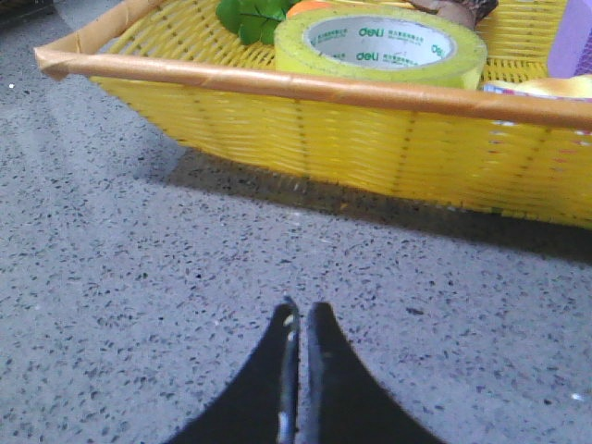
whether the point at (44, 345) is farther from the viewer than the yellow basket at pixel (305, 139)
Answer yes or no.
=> no
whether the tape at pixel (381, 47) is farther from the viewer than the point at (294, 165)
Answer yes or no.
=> yes
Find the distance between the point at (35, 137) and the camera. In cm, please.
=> ~26.8 cm
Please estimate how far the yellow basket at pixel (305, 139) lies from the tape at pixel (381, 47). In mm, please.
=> ~123 mm
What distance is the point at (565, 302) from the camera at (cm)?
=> ~18.1 cm
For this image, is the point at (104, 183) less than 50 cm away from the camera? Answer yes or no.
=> yes
